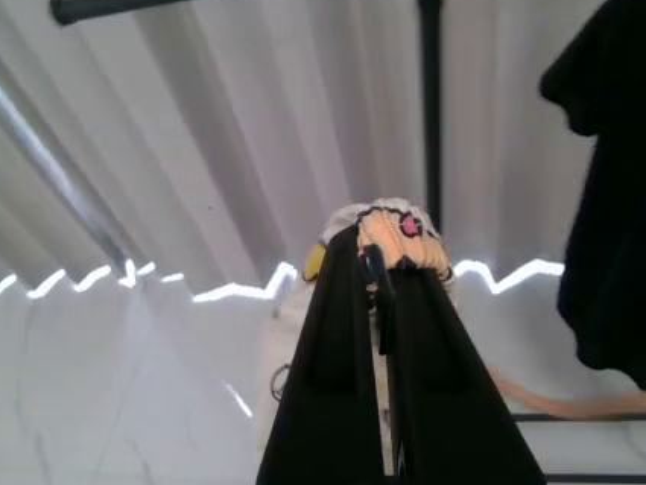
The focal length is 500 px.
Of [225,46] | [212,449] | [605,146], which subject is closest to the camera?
[605,146]

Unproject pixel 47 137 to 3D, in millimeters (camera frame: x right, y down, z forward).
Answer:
(-719, -274, 1283)

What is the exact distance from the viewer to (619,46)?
0.555m

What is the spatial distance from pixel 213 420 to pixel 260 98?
872 mm

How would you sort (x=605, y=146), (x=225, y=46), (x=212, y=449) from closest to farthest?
(x=605, y=146) → (x=225, y=46) → (x=212, y=449)

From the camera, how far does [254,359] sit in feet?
4.761

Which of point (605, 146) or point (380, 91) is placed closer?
point (605, 146)

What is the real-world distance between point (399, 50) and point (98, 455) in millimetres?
1290

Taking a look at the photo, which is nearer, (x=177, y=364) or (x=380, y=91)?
(x=380, y=91)

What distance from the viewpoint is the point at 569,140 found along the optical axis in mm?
1088

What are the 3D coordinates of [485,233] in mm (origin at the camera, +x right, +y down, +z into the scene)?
(449, -25, 1355)

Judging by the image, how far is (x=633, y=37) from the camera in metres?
0.539

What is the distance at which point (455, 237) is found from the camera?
1.392 m

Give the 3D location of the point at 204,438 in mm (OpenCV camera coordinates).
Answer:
(-323, 534, 1325)

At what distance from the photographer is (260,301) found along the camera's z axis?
1577 millimetres

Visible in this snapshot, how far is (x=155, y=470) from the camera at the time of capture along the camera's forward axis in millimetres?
1286

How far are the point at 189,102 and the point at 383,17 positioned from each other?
47.7cm

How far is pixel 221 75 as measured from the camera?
3.536 ft

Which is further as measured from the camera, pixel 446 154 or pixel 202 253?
pixel 202 253

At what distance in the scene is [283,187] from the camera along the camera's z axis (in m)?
1.320

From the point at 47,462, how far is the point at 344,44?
134.0 centimetres

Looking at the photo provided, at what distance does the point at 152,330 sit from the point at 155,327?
0.013 m

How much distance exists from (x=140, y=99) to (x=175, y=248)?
1.730 feet
